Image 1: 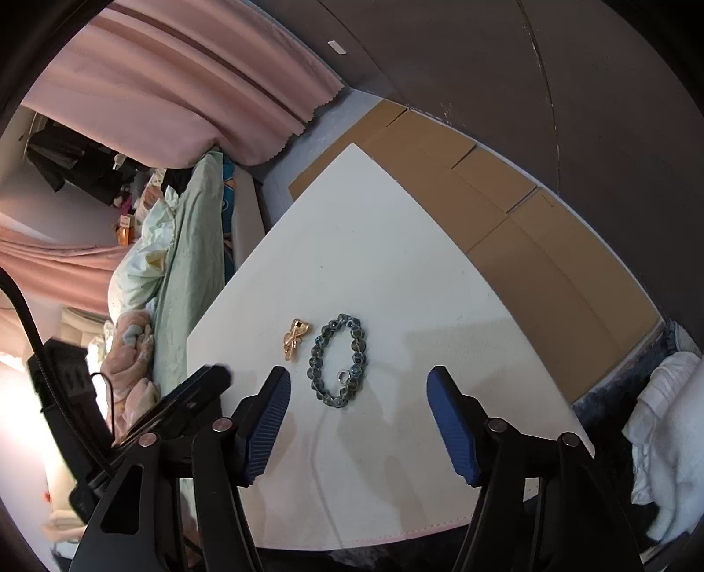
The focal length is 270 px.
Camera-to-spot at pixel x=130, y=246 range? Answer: 141.7cm.
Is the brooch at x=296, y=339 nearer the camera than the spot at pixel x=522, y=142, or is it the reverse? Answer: The brooch at x=296, y=339.
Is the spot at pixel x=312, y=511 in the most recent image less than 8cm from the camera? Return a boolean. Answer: False
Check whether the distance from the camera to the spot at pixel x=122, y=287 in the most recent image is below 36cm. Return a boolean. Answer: False
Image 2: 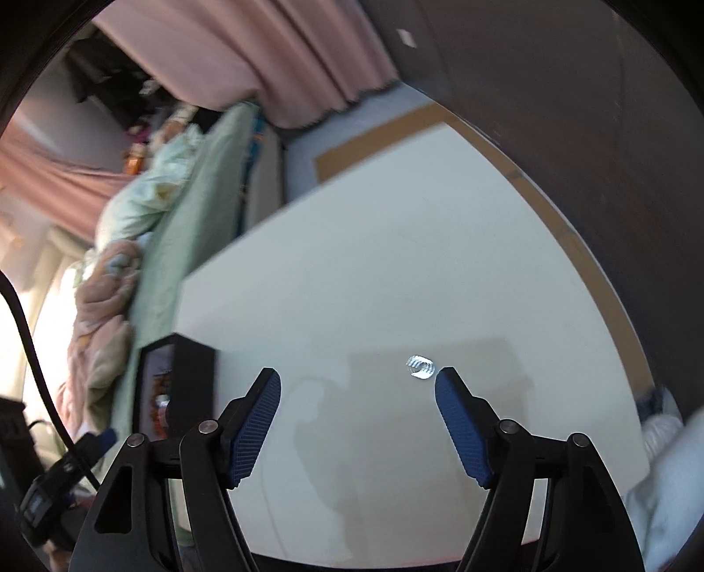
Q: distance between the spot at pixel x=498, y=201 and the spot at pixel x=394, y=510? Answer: 23.5cm.
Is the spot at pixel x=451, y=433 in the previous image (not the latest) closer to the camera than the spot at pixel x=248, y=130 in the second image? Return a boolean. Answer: True
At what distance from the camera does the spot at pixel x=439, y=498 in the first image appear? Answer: 12.9cm.
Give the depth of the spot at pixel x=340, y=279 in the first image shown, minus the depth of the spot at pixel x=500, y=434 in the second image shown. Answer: 16.8cm.
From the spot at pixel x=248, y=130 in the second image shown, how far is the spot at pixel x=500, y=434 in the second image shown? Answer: 127.4cm.
